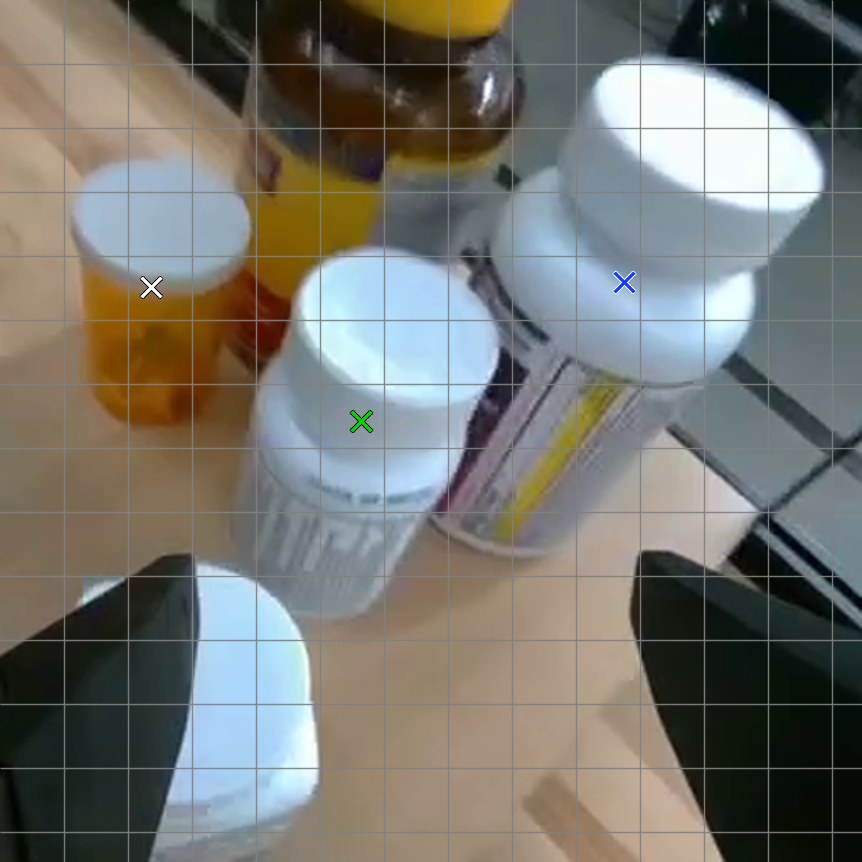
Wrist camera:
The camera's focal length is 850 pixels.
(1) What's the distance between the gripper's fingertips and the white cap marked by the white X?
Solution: Roughly 5.0 inches
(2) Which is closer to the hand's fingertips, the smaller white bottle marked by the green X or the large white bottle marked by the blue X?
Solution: The smaller white bottle
